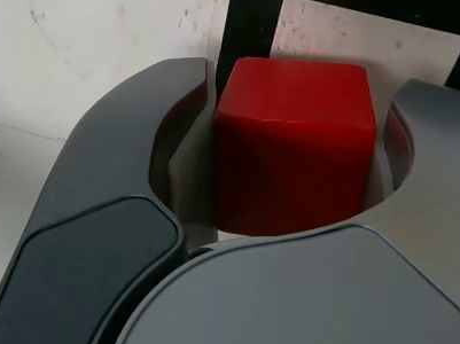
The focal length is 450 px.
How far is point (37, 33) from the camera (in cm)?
18.1
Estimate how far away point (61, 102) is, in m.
0.20
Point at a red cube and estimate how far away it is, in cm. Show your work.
Position in the image: (294, 122)
Opposite edges: (215, 146), (373, 146)
Span in pixels = 373 - 215 = 158 px
True span ≈ 3.8 cm
Depth = focal length · true span / span in pixels = 450 · 3.8 / 158 = 10.8 cm
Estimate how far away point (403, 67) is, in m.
0.15
